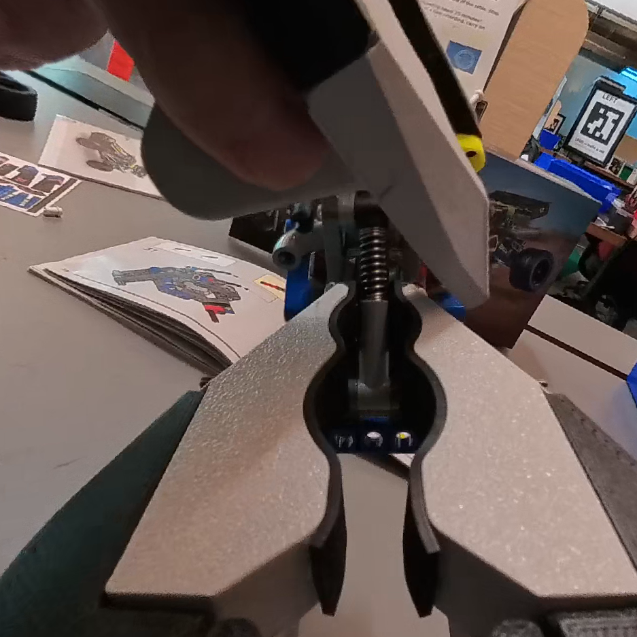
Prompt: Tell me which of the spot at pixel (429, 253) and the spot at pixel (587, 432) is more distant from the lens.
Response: The spot at pixel (429, 253).

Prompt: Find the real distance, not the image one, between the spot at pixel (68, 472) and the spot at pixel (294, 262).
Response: 12.3 cm.

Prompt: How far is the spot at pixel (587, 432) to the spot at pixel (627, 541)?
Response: 2.0 cm.

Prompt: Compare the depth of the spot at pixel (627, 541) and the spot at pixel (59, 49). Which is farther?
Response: The spot at pixel (59, 49).

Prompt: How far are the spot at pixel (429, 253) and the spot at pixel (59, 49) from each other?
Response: 8.2 cm.

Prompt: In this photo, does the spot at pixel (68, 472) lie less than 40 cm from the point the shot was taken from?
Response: Yes.

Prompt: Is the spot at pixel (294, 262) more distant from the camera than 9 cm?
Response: Yes.

